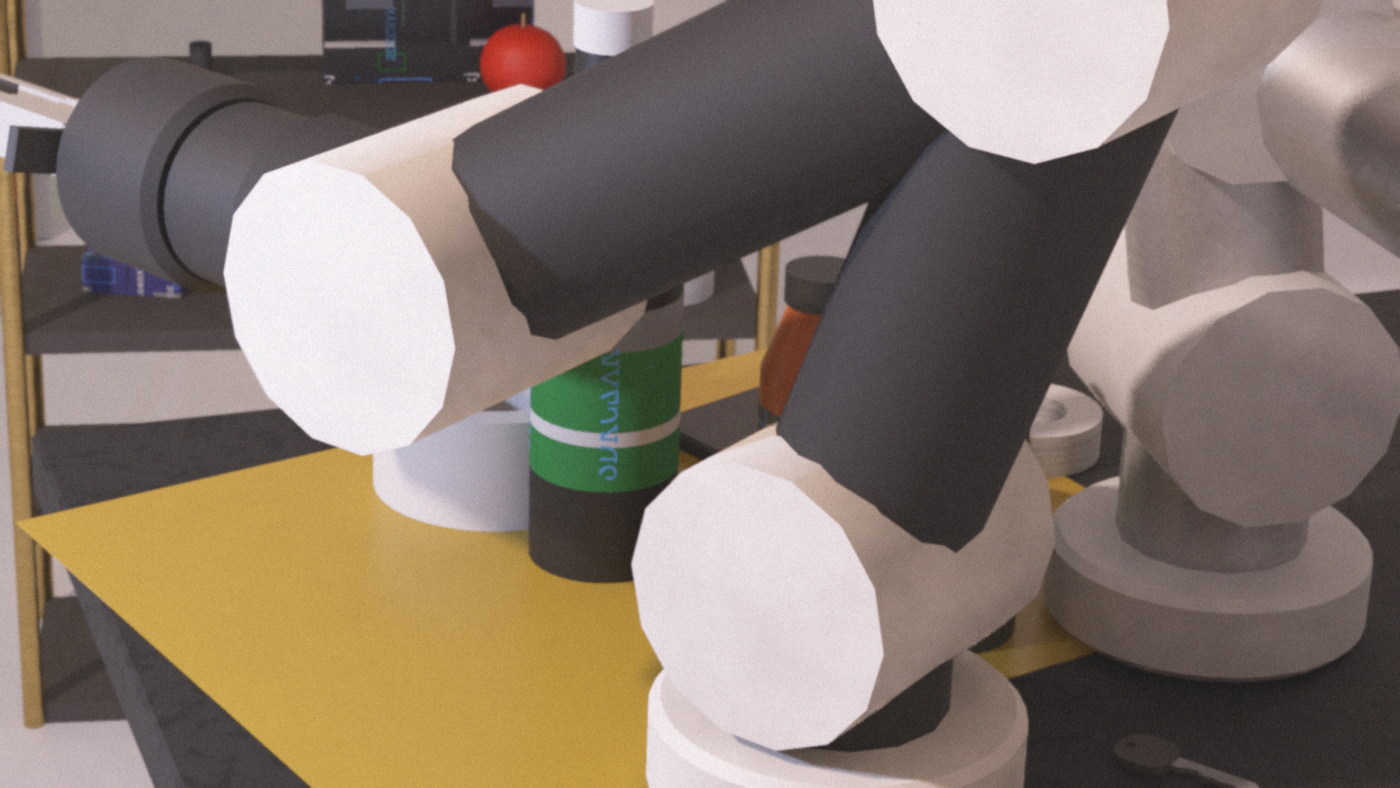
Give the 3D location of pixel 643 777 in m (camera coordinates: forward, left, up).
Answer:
(1.162, 0.020, -0.136)

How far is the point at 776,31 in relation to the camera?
1015 mm

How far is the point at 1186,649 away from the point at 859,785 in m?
0.198

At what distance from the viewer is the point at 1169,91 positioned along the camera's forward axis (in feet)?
3.127

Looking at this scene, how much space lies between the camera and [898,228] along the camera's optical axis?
3.367 ft

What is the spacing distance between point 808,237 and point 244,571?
2.427 m

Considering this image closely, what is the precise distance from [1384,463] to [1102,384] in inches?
9.19

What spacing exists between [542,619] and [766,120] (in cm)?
32.0

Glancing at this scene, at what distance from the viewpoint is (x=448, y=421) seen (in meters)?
1.094

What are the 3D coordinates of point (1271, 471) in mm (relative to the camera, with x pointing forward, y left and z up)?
(1219, -212, -29)

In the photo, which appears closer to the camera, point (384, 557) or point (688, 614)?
point (688, 614)

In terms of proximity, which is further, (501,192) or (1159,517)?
(1159,517)

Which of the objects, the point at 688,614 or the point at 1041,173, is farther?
the point at 688,614

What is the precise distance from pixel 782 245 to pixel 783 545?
2.614 m

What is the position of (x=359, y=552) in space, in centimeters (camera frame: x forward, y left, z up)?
(132.4, 13.7, -6.4)

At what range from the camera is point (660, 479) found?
129.8cm

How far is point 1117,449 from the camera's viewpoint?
1446mm

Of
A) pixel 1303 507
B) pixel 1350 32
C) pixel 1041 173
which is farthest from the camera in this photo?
pixel 1303 507

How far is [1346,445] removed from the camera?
1.222 meters

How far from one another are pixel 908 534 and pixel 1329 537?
0.904ft

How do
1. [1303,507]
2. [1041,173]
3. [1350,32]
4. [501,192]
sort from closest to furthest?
[1041,173] < [501,192] < [1350,32] < [1303,507]

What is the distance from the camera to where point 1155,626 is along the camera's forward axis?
1.237 meters

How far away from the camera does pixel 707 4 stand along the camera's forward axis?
455.9 centimetres
